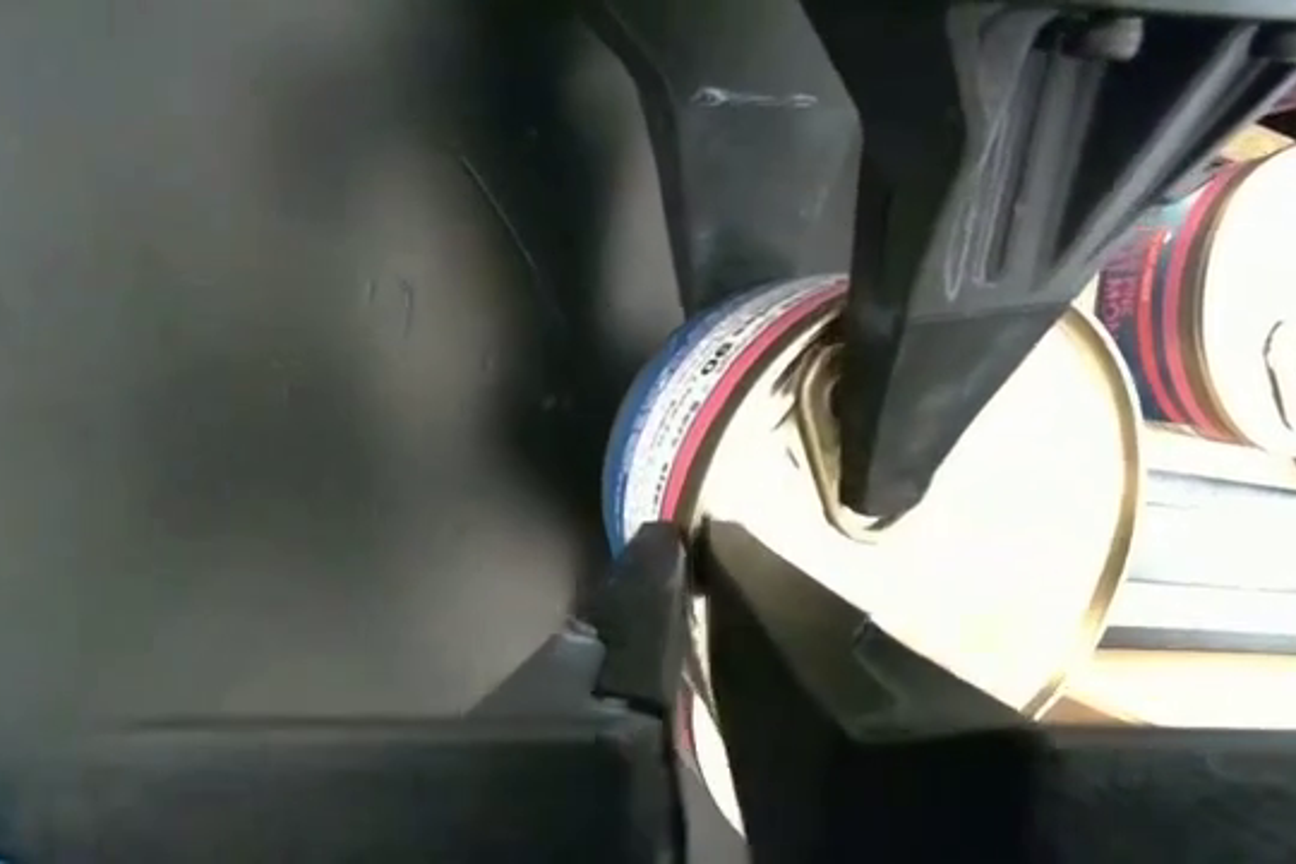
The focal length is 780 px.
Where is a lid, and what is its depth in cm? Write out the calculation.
Location: (1290, 310)
Edges: (1287, 150), (1287, 454)
Span in the image = 454 − 150 = 304 px
Actual span ≈ 8.4 cm
Distance from the camera = focal length × actual span / span in the image = 780 × 8.4 / 304 = 21.6 cm
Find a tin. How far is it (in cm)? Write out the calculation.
Location: (1242, 298)
Edges: (1238, 164), (1238, 442)
Span in the image = 442 − 164 = 278 px
Actual span ≈ 7.6 cm
Distance from the camera = focal length × actual span / span in the image = 780 × 7.6 / 278 = 21.3 cm
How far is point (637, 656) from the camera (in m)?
0.068
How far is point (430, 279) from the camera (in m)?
0.180
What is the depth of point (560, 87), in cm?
18.7
